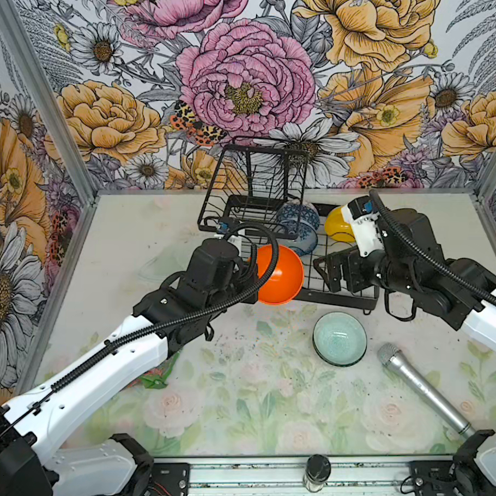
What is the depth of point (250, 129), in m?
1.116
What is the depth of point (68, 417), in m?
0.443
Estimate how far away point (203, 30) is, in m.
0.919
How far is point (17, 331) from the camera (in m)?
0.928
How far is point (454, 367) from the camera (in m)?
0.901
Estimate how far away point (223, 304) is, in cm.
64.4
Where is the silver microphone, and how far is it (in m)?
(390, 353), 0.880 m
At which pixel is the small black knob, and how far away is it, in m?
(318, 466), 0.686 m
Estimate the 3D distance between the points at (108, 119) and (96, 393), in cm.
81.0
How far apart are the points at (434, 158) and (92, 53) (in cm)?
93.5
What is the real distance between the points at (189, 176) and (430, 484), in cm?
95.3
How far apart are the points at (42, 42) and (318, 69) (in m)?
0.630
